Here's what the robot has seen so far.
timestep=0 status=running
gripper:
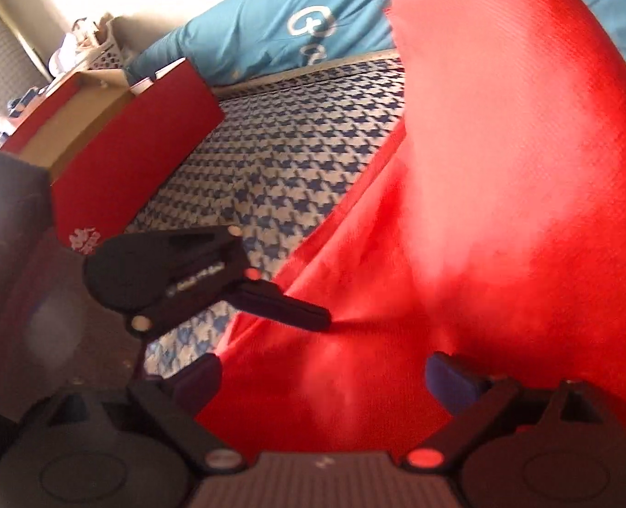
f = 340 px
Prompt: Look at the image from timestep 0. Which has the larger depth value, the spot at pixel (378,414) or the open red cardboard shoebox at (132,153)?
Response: open red cardboard shoebox at (132,153)

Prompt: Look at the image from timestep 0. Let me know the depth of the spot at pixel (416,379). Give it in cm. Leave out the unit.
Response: 14.1

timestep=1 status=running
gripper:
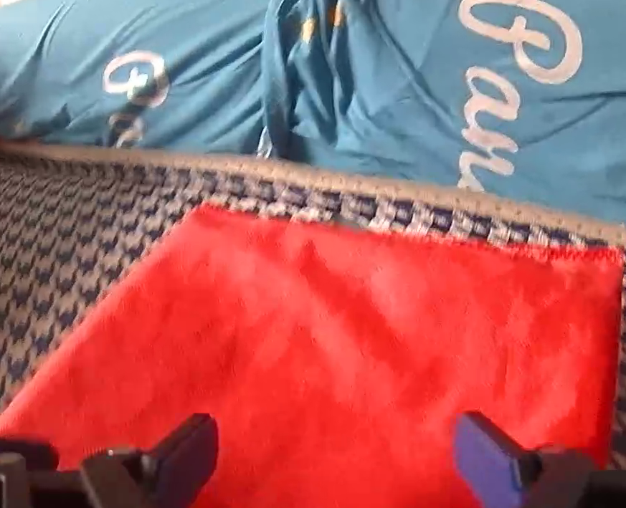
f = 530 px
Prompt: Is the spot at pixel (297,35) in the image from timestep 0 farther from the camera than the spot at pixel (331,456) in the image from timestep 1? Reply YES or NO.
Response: YES.

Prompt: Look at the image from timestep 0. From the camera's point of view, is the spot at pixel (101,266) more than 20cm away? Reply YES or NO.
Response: NO.

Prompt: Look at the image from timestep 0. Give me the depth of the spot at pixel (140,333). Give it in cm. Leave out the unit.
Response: 12.6

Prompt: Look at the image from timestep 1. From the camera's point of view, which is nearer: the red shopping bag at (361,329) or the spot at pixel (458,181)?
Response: red shopping bag at (361,329)

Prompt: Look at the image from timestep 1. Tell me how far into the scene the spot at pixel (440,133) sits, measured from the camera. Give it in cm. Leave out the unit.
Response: 34.5

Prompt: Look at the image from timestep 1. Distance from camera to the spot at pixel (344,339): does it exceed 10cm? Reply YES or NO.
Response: YES.

